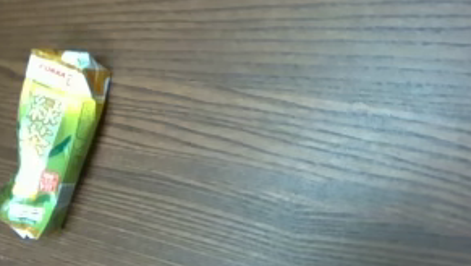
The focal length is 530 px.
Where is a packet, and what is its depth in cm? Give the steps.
Position in the image: (67, 78)
Edge pixels: (22, 237), (75, 51)
Apparent span = √((75 - 22)² + (237 - 51)²) = 193 px
True span ≈ 14.0 cm
Depth = focal length · true span / apparent span = 530 · 14.0 / 193 = 38.4 cm
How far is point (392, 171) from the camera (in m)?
0.34
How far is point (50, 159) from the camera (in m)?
0.38
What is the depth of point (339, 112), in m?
0.35
